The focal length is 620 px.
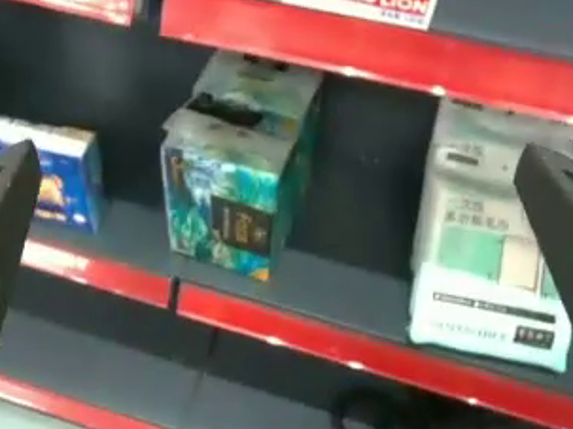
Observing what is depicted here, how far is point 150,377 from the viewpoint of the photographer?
3.337 feet

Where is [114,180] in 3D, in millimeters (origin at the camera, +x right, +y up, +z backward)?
(-234, 47, -832)

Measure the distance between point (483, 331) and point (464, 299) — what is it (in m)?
0.04

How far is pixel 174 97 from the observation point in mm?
907

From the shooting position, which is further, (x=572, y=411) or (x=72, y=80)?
(x=72, y=80)

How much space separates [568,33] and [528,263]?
340 mm

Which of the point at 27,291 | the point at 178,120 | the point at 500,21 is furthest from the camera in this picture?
the point at 27,291

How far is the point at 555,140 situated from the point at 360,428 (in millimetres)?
531

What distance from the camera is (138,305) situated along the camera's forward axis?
1106mm

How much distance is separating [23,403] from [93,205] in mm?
456

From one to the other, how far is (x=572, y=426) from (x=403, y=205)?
0.33m

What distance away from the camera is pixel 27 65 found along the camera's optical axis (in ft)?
3.08

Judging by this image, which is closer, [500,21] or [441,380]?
[500,21]

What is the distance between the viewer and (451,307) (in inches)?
28.06

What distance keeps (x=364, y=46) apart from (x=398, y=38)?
0.02 m

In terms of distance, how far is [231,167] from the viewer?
624 mm

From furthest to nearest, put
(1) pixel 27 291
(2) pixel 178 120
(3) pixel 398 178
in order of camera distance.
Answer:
(1) pixel 27 291 → (3) pixel 398 178 → (2) pixel 178 120

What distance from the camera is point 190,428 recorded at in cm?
96.9

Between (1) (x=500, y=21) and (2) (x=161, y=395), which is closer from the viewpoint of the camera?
(1) (x=500, y=21)

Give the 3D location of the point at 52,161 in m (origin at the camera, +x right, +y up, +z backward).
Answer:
(-0.262, 0.059, -0.674)

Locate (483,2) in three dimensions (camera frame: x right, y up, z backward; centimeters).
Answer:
(14.5, 15.7, -46.5)

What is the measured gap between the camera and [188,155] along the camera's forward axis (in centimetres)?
62.9

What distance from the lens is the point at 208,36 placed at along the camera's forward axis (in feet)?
1.52
